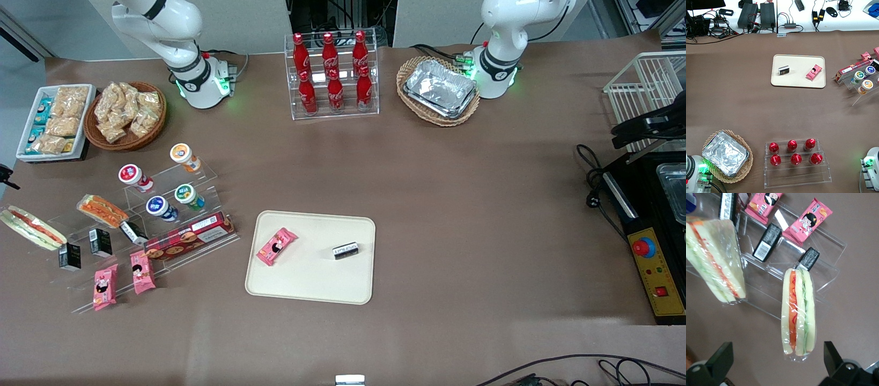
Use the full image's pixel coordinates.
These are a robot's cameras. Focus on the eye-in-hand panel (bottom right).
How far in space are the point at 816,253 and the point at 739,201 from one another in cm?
18.4

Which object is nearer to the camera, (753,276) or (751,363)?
(753,276)

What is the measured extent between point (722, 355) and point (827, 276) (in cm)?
38.8

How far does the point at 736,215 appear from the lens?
303 millimetres

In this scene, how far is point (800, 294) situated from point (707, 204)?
0.347m

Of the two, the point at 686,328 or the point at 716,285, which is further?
the point at 686,328

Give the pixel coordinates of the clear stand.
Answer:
(828,275)

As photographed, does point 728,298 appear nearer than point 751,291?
Yes

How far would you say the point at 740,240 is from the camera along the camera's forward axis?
16.86 inches

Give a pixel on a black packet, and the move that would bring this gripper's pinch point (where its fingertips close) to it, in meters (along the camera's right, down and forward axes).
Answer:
(808,259), offset (0.055, -0.112, 0.147)

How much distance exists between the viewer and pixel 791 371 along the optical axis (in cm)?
48.9

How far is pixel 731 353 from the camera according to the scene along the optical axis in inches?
5.55

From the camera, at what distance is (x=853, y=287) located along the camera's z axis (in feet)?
1.506

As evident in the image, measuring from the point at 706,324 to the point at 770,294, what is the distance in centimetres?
20.7

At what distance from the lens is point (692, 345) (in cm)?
46.8

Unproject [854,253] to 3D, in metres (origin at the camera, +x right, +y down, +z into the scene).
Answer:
(0.213, -0.106, 0.446)

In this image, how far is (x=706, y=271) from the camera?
229mm

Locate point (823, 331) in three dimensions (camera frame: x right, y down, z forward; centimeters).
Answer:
(12.8, 13.2, 47.5)

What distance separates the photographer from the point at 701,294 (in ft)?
1.473

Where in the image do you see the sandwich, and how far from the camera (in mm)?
(798, 310), 233 mm
